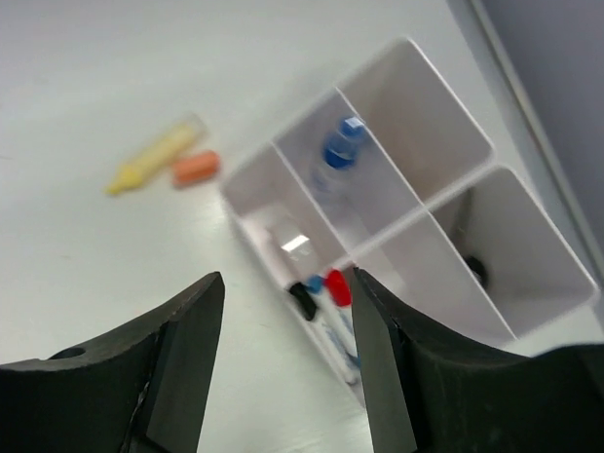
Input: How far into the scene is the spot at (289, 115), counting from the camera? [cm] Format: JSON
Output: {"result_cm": 36.2}
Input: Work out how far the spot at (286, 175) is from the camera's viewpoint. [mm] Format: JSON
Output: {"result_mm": 270}
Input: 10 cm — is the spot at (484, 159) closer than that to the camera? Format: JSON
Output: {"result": false}
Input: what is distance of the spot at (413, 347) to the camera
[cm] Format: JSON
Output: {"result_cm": 7.5}
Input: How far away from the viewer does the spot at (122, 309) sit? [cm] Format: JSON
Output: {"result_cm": 31.5}
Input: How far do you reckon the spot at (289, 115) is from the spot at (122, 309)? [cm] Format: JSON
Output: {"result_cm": 22.5}
